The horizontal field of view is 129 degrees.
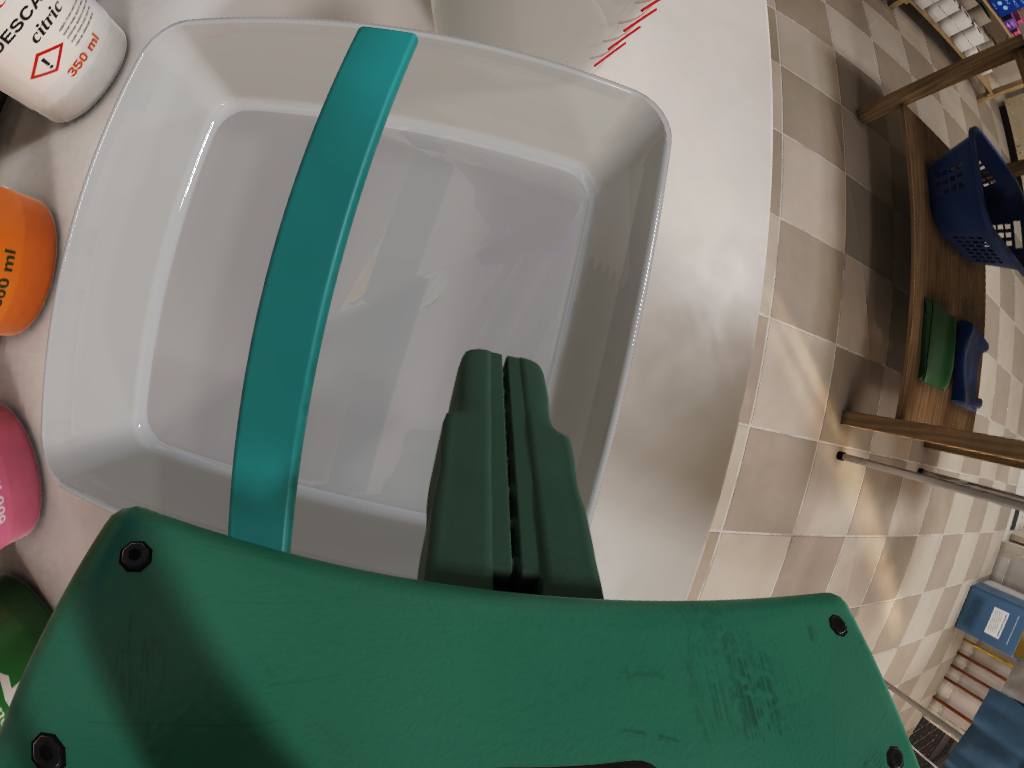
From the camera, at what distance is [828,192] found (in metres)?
1.113

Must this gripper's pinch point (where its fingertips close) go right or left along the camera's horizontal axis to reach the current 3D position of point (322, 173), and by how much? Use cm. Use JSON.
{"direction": "left", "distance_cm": 4.6}

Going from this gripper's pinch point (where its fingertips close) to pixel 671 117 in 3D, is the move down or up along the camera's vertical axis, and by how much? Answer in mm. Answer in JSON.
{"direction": "up", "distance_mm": 123}

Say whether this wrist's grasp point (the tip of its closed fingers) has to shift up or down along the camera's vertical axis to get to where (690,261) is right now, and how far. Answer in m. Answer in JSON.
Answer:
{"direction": "up", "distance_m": 0.048}

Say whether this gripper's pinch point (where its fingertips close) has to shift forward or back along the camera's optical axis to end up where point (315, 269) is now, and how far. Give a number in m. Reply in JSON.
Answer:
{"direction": "back", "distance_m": 0.036}

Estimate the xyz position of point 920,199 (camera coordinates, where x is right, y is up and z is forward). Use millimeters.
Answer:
(1285, 580, 938)

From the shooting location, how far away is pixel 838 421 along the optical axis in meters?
1.167

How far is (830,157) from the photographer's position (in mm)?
1110

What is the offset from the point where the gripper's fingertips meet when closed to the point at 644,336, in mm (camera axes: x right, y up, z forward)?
(64, 12, 49)

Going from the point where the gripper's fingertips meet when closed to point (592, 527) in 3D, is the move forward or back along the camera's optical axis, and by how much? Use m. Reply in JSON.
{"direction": "forward", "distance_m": 0.052}

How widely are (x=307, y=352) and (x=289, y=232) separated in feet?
0.109

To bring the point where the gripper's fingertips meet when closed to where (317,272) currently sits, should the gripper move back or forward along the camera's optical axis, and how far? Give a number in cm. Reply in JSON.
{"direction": "back", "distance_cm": 3.6}

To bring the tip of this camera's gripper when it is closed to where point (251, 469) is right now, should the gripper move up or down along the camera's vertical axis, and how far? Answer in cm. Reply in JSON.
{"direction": "down", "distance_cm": 3.3}

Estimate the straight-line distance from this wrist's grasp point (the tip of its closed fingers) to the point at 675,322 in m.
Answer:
0.097

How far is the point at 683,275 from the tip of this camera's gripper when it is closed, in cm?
10.7

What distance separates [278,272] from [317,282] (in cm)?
1.2

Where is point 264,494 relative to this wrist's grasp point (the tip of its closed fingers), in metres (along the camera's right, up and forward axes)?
(-0.063, -0.040, -0.034)

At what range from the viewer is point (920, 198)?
3.076 ft

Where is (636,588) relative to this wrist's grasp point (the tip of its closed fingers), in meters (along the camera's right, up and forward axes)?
(0.067, -0.110, 0.058)

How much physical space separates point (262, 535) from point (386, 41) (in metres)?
0.151
